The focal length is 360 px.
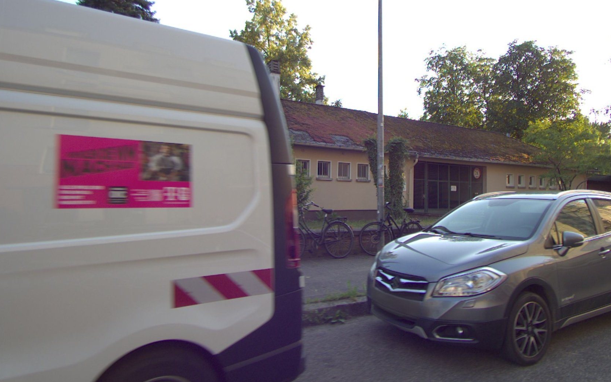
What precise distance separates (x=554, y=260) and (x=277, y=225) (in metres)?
2.93

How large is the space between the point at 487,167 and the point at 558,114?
14.2m

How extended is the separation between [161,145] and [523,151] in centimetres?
2839

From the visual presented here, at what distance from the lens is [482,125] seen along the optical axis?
109 feet

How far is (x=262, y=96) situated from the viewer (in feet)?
7.52

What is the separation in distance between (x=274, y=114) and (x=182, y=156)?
1.96 ft

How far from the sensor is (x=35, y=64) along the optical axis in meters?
1.77

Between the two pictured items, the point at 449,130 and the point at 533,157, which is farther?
the point at 449,130

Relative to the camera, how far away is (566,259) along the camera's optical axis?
351 centimetres

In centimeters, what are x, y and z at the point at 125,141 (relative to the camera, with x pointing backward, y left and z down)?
(-191, 92, -24)

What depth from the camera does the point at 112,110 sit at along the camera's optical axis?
1902mm

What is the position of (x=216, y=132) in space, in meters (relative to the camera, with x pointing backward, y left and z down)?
(-2.13, 0.52, -0.32)

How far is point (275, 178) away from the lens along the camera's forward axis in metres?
2.22

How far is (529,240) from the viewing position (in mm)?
3424

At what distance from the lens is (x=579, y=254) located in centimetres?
359

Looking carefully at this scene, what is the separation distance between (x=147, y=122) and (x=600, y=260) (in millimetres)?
4680

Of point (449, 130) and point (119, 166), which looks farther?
point (449, 130)

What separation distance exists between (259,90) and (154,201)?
88 cm

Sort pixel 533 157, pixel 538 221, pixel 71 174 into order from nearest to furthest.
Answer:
pixel 71 174
pixel 538 221
pixel 533 157

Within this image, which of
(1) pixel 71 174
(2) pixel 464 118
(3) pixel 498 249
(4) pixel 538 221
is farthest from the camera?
(2) pixel 464 118

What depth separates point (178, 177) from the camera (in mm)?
2002

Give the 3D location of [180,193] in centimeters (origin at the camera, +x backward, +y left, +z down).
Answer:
(-201, 67, 1)

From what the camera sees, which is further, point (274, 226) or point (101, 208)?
point (274, 226)
